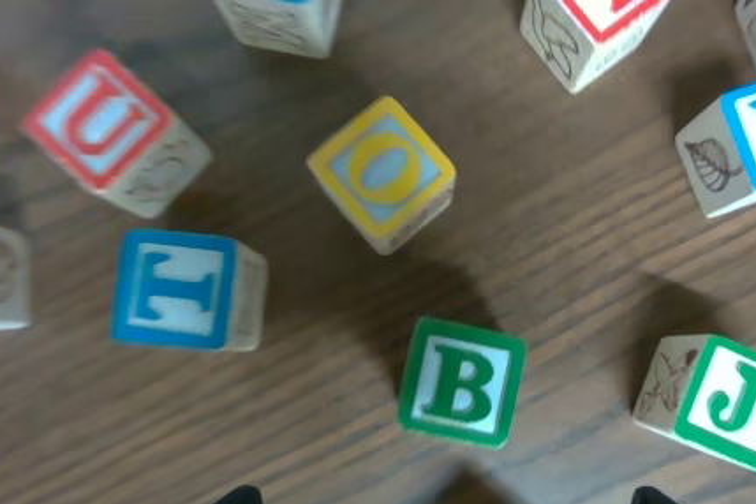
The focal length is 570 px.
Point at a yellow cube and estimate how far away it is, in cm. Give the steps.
Pixel: (383, 168)
Edge pixels: (342, 211), (429, 138)
Span in pixels = sqrt((429 - 342)**2 + (211 - 138)**2) = 114 px
Actual span ~ 3.1 cm
Distance = focal length * actual span / span in pixels = 570 * 3.1 / 114 = 15.5 cm
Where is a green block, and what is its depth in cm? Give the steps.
Pixel: (464, 369)
Edge pixels: (406, 371), (517, 395)
Span in pixels = sqrt((517 - 406)**2 + (395 - 371)**2) = 114 px
Actual span ~ 3.0 cm
Distance = focal length * actual span / span in pixels = 570 * 3.0 / 114 = 15.0 cm
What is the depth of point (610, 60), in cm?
18.1
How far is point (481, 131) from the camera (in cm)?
18.8
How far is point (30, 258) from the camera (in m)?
0.180
